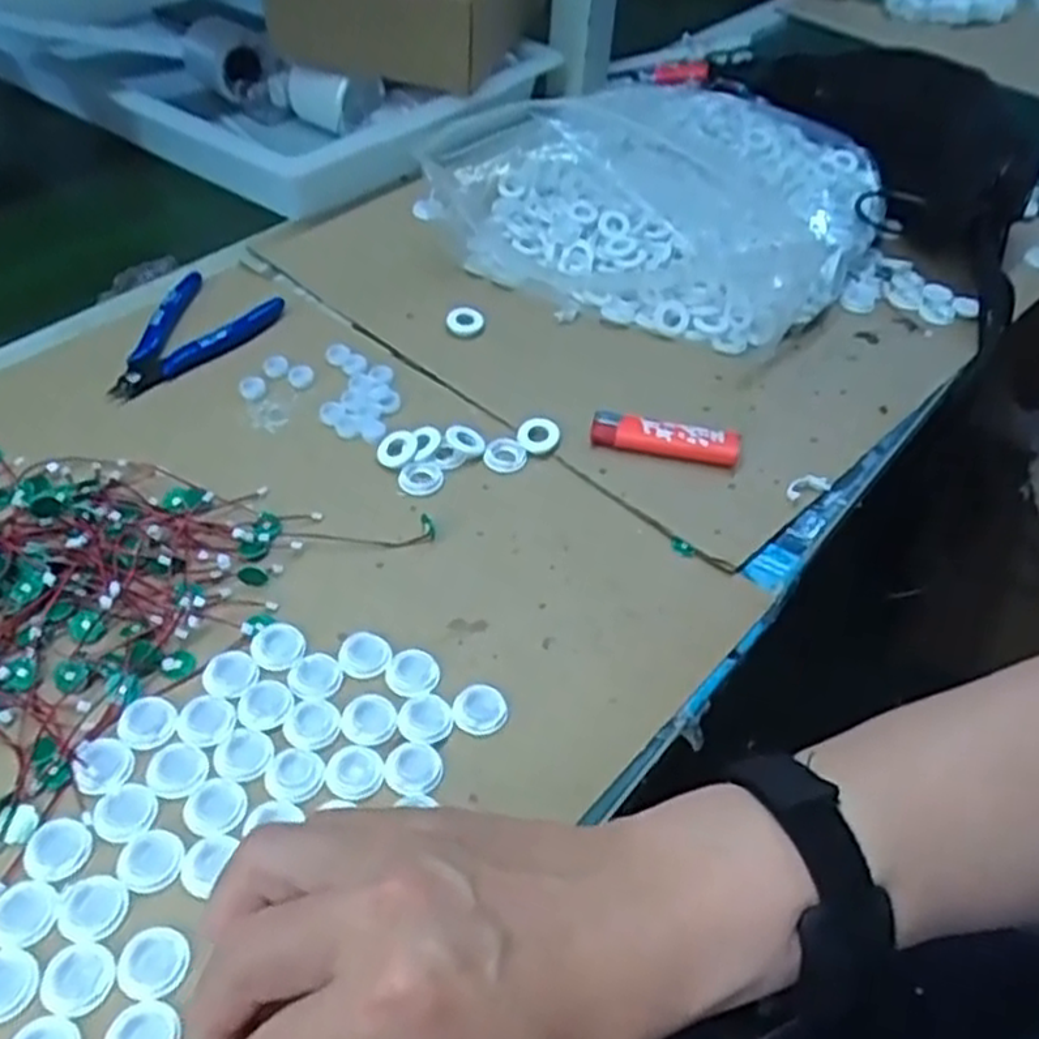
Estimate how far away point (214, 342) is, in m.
0.54
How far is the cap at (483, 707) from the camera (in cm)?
38.6
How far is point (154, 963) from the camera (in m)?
0.31
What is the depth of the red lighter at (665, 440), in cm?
50.2
